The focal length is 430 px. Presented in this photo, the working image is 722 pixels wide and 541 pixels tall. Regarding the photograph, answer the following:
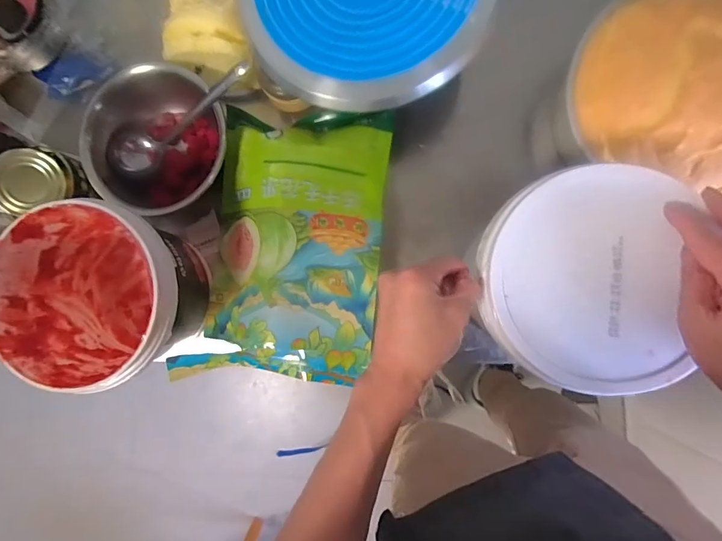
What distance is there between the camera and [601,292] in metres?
0.40

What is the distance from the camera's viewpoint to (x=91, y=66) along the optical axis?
0.59 meters

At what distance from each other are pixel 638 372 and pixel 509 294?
12.2 centimetres

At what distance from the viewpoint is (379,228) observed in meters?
0.55

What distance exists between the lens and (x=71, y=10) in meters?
0.56

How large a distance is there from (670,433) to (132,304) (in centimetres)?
128.0

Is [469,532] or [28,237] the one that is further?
[28,237]

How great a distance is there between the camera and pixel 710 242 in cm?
36.0

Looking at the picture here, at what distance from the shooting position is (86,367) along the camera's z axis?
0.48 metres

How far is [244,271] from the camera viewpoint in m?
0.54

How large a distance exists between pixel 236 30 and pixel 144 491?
1.43 meters

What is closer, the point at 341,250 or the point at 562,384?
the point at 562,384

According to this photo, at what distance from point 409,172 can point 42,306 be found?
509 millimetres

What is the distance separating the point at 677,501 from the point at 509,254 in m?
0.35

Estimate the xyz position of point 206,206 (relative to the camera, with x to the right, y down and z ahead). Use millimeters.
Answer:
(-222, -92, 591)

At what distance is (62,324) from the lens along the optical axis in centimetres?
52.0

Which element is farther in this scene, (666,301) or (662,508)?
(662,508)

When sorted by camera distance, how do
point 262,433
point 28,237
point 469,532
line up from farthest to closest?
point 262,433 → point 28,237 → point 469,532

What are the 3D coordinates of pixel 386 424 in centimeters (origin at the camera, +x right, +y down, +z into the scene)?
(1.8, 12.0, 34.0)

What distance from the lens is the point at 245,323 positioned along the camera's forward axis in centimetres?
51.9

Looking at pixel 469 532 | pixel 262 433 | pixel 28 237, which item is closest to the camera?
pixel 469 532

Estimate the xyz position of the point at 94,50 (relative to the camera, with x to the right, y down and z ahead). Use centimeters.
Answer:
(-38.9, -32.1, 58.5)

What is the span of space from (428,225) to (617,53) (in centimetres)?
27.4
